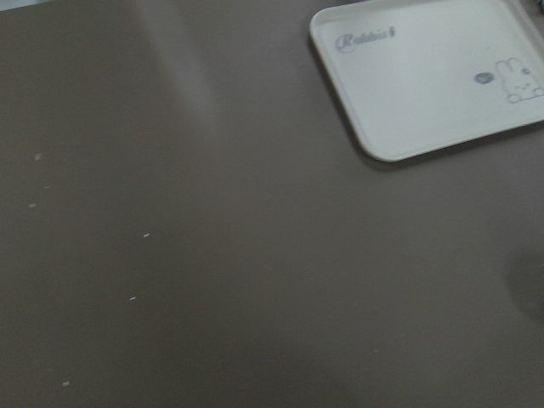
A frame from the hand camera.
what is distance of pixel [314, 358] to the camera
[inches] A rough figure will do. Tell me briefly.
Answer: The camera is 15 in from pixel [314, 358].
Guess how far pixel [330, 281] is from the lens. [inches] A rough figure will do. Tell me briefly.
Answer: 16 in, roughly.
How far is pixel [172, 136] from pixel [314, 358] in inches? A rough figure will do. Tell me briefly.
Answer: It's about 11 in.
